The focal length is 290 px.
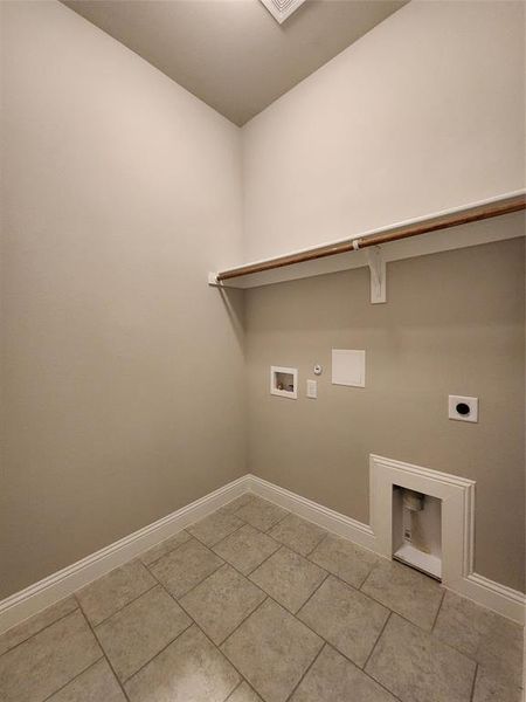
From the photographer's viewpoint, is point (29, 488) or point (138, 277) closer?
point (29, 488)

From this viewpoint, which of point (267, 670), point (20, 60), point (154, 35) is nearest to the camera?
point (267, 670)

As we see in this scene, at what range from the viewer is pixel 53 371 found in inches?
51.9

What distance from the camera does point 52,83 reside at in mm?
1310

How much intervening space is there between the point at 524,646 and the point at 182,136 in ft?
9.80

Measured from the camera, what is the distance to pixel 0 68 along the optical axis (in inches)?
46.3

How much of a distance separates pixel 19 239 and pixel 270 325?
141 cm

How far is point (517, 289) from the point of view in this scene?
115cm

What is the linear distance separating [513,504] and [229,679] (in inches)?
50.4

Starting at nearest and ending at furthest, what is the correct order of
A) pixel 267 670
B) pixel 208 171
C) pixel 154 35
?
1. pixel 267 670
2. pixel 154 35
3. pixel 208 171

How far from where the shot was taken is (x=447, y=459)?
134 centimetres

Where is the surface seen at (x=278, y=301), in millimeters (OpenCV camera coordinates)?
(110, -346, 1988)

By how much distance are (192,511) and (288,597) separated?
0.81m

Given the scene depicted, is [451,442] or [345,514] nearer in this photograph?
[451,442]

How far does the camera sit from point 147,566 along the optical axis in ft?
5.00

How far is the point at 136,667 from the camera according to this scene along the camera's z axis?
104 centimetres

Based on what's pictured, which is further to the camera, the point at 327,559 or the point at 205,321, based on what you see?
the point at 205,321

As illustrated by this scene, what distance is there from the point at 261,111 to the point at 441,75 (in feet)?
3.91

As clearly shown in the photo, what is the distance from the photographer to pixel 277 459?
6.75 ft

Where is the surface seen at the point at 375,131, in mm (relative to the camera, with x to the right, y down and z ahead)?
(593, -1152, 1498)

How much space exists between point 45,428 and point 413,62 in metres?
2.44

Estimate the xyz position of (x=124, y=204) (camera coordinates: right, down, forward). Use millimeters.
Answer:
(-751, -795, 1545)

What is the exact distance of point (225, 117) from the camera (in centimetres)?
206
